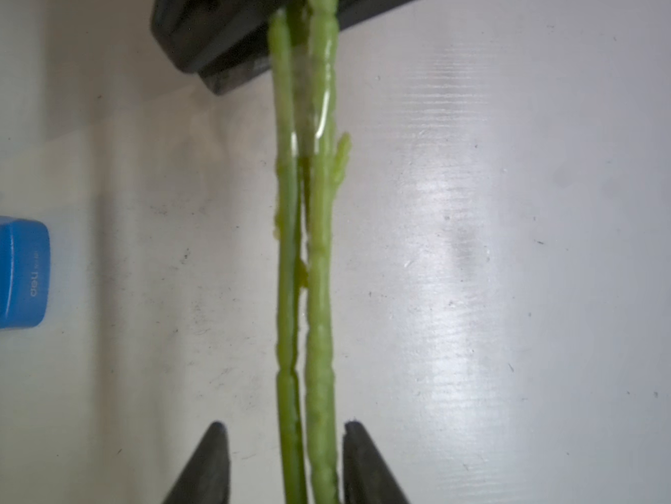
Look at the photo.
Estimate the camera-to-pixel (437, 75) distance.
8.6 inches

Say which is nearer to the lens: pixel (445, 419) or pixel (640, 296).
pixel (445, 419)

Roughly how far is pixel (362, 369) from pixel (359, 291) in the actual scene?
1.6 inches

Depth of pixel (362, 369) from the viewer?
7.6 inches

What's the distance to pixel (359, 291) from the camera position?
7.7 inches

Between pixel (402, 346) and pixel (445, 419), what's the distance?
1.8 inches

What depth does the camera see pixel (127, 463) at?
6.3 inches

